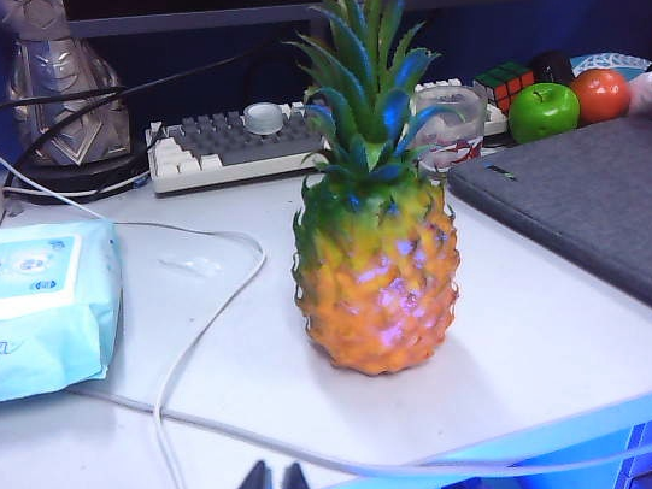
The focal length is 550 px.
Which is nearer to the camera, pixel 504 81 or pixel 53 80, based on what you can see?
pixel 53 80

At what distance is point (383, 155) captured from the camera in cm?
28.5

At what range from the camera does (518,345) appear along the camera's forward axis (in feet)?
1.193

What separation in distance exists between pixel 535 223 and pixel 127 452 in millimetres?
371

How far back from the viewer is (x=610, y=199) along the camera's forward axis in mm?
503

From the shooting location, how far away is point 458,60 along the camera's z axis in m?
0.822

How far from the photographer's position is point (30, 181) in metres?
0.614

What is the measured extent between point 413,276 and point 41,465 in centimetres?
22.9

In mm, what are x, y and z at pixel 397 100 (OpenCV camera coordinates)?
(36, -72, 275)

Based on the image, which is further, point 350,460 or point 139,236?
point 139,236

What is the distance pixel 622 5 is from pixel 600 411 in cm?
77.4

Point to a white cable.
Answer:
(181, 360)

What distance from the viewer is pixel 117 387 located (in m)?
0.350

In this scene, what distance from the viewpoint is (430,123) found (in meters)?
0.615

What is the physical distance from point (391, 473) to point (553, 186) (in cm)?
36.1

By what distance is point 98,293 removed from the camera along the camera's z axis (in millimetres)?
363

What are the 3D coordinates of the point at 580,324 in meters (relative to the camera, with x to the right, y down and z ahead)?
(0.176, 0.056, 0.378)

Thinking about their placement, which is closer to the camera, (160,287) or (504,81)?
(160,287)
